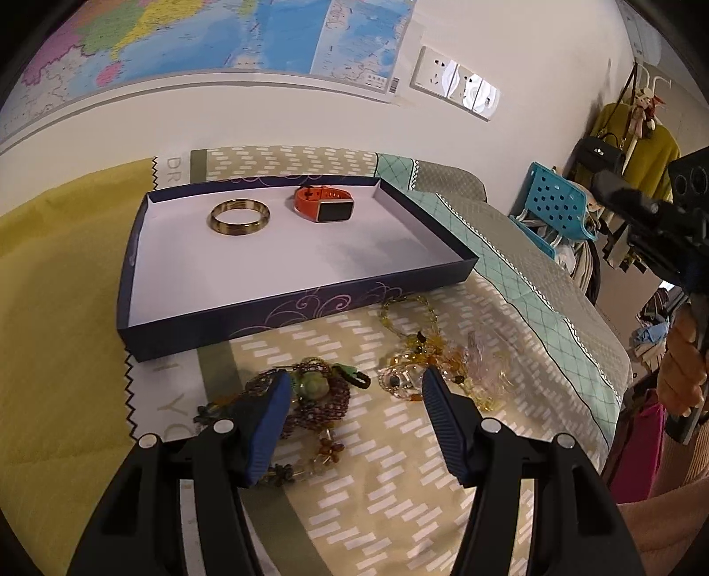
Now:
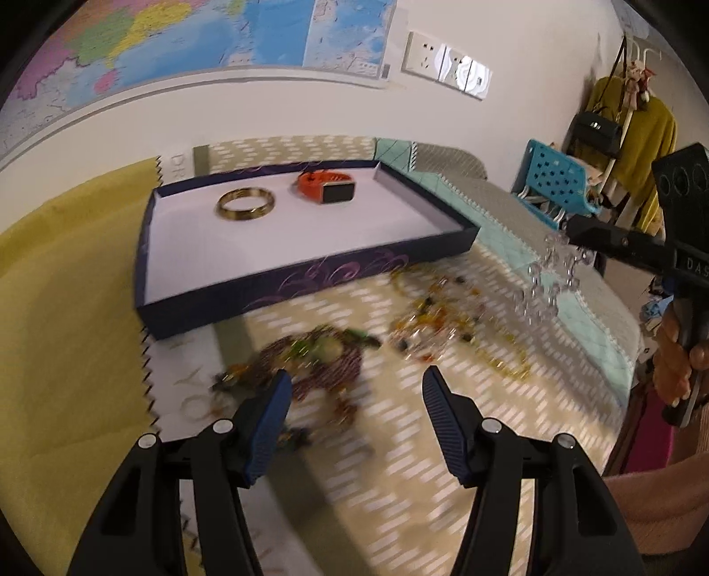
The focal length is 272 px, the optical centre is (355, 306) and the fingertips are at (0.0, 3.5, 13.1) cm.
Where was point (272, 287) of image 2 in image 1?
[261, 316]
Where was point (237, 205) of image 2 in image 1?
[230, 218]
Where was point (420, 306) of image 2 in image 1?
[412, 343]
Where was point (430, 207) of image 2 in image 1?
[427, 232]
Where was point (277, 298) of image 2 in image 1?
[265, 326]
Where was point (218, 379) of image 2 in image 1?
[201, 411]
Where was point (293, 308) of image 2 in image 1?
[281, 336]
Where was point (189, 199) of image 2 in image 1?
[182, 207]
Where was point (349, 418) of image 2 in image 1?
[334, 458]
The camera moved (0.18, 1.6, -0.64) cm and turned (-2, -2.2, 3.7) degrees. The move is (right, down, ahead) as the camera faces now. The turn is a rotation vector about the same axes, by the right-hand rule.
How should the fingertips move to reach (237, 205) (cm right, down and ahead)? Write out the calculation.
In image 1: (230, 218)
Lens distortion: too large to triangulate
Depth by eye ≈ 25.4 cm
Right of the camera ≈ -12.5 cm
Down from the camera ≈ -10.7 cm
Offset = (right, down, depth) − fingertips = (-12.5, -10.7, 25.4) − (0.0, 3.5, 13.1) = (-12.5, -14.2, 12.3) cm
If I closed now, would that point be between the fingertips? no
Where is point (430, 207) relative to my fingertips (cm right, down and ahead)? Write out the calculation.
In image 1: (427, 232)
Lens distortion: small
Corrected for the turn = (427, 232) rotated by (2, 2.2, -3.7) degrees = (434, 216)
Disparity in y = 216 − 207 = 9 px, too small to triangulate
Depth by eye ≈ 29.8 cm
Right of the camera ≈ 8.8 cm
Down from the camera ≈ -11.7 cm
Offset = (right, down, depth) − fingertips = (8.8, -11.7, 29.8) − (0.0, 3.5, 13.1) = (8.8, -15.2, 16.7) cm
If I closed now, would that point be between the fingertips? no
